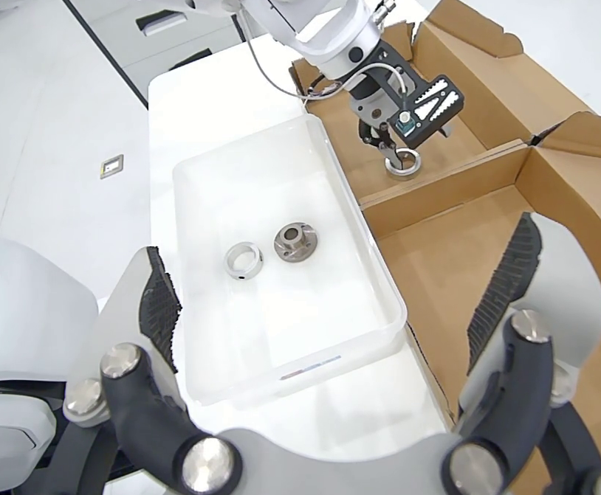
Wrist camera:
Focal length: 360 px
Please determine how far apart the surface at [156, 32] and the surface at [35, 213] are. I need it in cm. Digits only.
121.6
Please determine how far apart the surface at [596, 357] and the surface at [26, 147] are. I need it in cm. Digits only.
263.2
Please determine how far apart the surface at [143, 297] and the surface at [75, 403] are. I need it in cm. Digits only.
2.9
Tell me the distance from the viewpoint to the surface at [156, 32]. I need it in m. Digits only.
0.977
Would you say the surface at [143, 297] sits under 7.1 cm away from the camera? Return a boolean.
false
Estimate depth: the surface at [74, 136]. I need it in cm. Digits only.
199.3
